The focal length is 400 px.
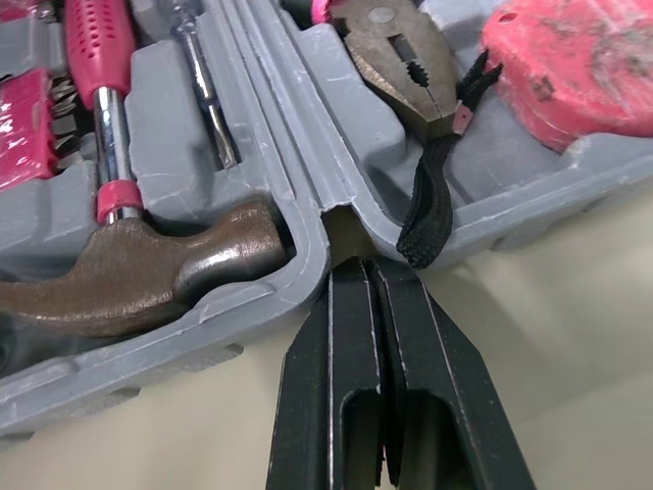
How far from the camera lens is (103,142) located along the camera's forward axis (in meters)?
0.11

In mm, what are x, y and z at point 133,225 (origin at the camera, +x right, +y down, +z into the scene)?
(-46, -5, 94)

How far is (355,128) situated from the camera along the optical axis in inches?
4.08

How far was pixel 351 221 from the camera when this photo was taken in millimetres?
95

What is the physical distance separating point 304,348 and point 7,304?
69 millimetres

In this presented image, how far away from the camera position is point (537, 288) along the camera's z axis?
0.10 metres

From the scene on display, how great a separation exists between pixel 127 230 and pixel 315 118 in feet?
0.18

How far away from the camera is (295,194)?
0.308 feet

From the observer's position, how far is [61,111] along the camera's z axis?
122mm

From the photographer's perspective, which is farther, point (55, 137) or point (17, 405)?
point (55, 137)

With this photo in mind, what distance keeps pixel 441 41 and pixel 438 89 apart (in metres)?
0.02

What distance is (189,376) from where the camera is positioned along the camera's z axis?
0.309 feet

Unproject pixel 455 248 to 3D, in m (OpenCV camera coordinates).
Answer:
(0.027, 0.001, 0.086)

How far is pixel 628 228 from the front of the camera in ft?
0.32

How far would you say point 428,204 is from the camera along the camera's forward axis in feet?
0.28

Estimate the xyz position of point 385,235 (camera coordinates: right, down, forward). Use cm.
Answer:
(1.2, -0.2, 8.5)

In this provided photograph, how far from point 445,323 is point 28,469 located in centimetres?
10.0

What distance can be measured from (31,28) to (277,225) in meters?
0.13

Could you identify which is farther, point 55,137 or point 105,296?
point 55,137

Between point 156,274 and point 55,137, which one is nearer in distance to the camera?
point 156,274

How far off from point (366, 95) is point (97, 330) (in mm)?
87
